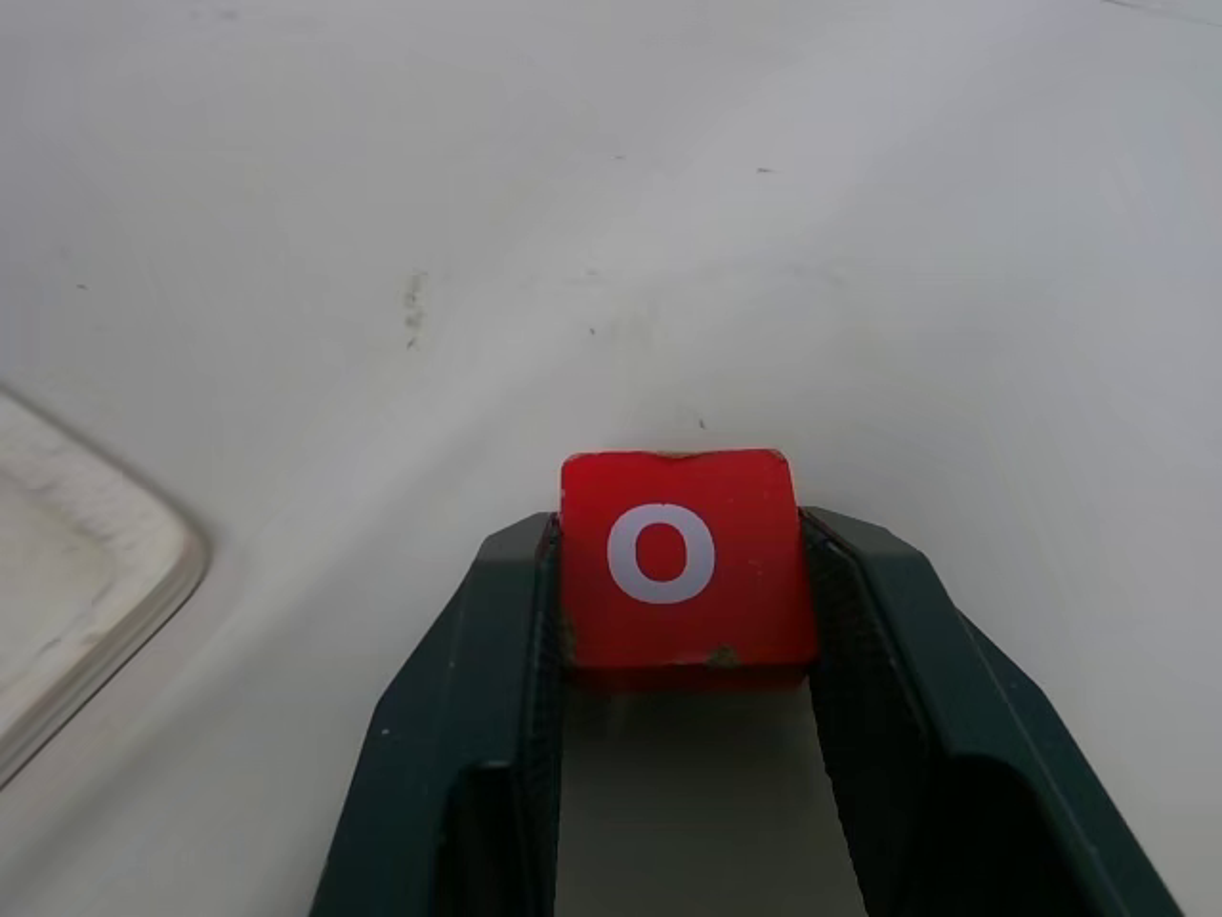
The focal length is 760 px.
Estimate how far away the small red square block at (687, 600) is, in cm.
9.2
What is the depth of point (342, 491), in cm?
10.6
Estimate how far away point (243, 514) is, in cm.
10.3
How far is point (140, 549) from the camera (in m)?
0.098
